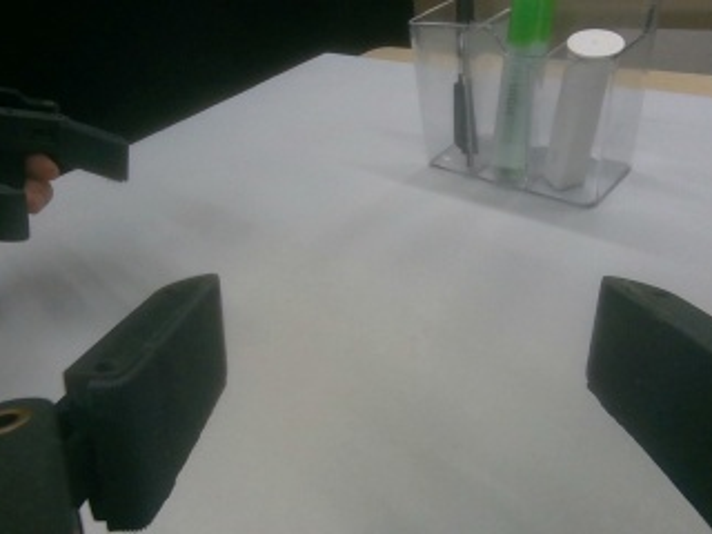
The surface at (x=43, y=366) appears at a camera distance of 10.7in.
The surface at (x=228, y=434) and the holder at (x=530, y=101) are 9.3in apart.
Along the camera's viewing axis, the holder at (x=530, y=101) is 10.6in out.
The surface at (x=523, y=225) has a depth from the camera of 11.3in.
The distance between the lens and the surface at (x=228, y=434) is 8.4in.
